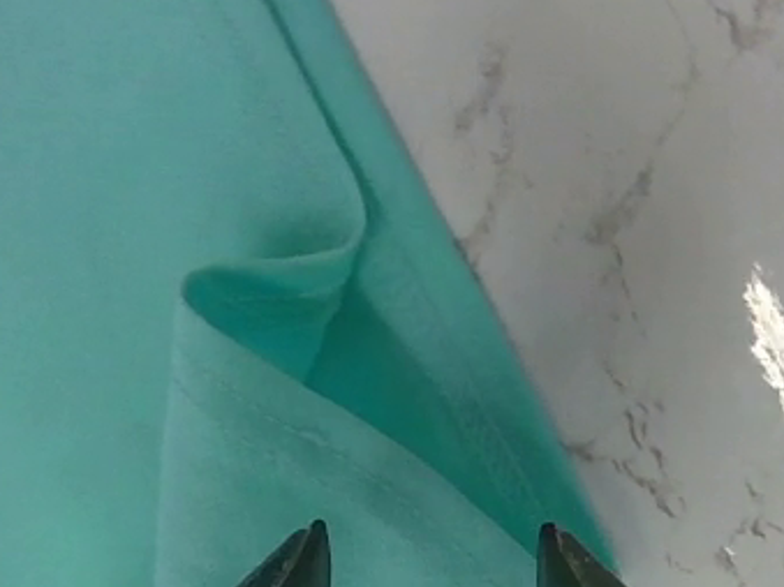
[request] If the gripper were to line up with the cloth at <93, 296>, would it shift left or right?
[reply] left
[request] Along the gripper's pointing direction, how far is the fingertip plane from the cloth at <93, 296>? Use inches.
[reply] 2.6in
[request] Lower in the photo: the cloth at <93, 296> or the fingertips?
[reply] the fingertips
